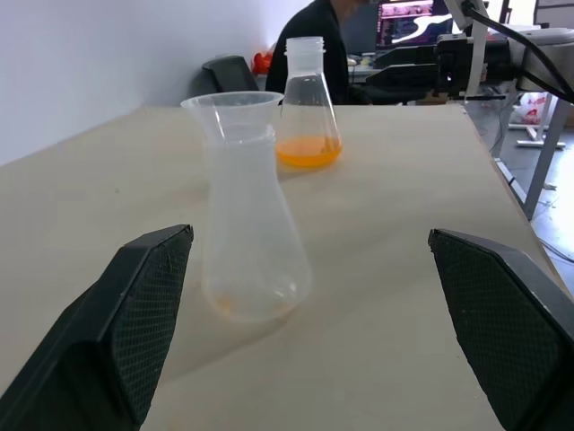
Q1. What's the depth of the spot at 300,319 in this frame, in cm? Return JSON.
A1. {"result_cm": 26.8}

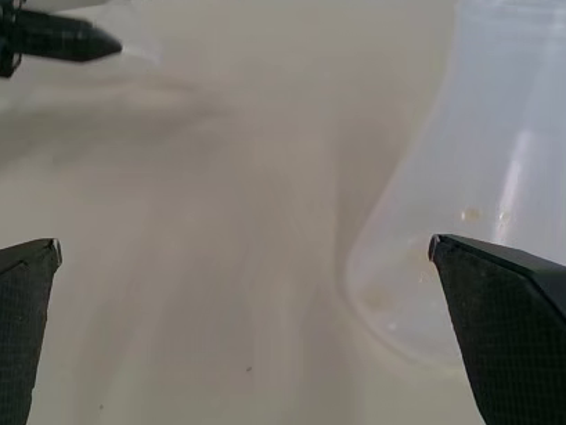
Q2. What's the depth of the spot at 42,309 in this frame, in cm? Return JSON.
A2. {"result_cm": 8.9}

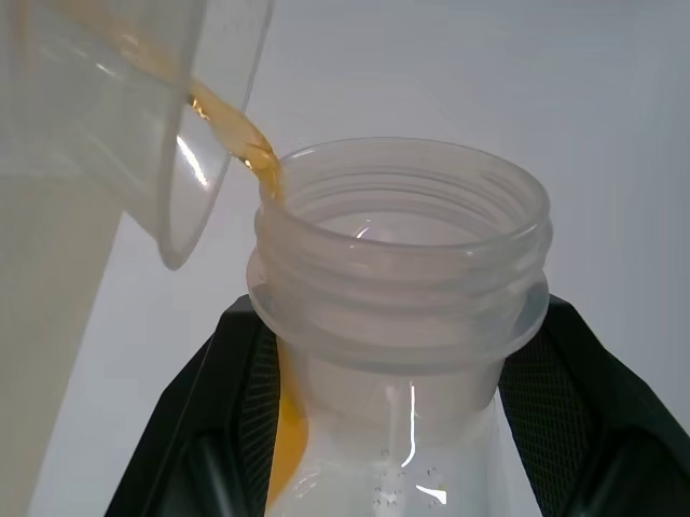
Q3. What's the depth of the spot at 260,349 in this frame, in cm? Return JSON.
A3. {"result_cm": 6.9}

